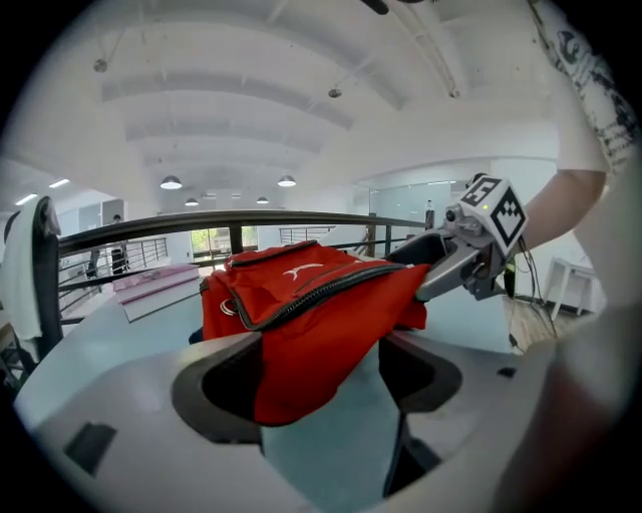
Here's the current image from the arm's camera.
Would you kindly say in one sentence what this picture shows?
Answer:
It shows a wide-angle view from a gripper of a red zippered bag, with another handheld gripper at its right side in a large white room.
The curved black metal railing near (250, 217) is how far from the camera? Roughly is fine. Write numbers in words.
Answer:
sixty-nine centimetres
closer one? pixel (234, 157) / pixel (436, 293)
Answer:
pixel (436, 293)
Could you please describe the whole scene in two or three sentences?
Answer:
A red bag with a dark zipper is held up close to the camera in a bright indoor space with a white, beamed ceiling and hanging lamps. On the right, a person's arm is beside a grey gripper device that carries a white cube with black-and-white square markers. Behind the bag there are black rails, a pinkish box-like object and a pale cloth hanging on the left.
Please estimate how far pixel (436, 293) lies from pixel (186, 206). Roughly is fine. Write numbers in words.
Answer:
eight hundred fifteen centimetres
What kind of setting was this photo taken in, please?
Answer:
It was taken indoors, in a bright, open room with a white ceiling.
Estimate the real-world distance between the curved black metal railing near (250, 217) and pixel (218, 244). Roughly is fine. Write numbers in words.
Answer:
eight hundred fifteen centimetres
